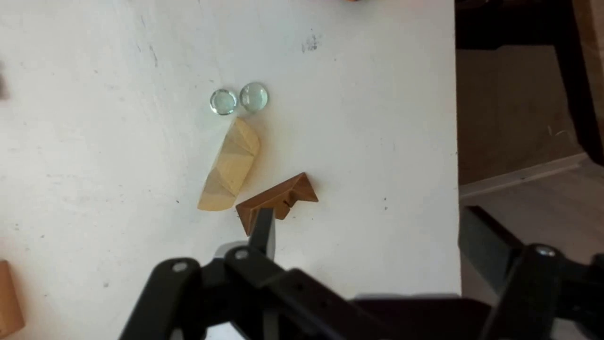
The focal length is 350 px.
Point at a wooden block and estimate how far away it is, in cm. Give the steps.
Location: (239, 149)
Endpoints: (212, 210), (249, 126)
Size in pixels = sqrt((249 - 212)**2 + (210 - 126)**2) = 92 px
Real size ~ 6.8 cm
Depth = focal length * real size / size in pixels = 350 * 6.8 / 92 = 25.9 cm
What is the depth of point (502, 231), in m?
0.13
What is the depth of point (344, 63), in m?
0.26
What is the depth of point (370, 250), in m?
0.32
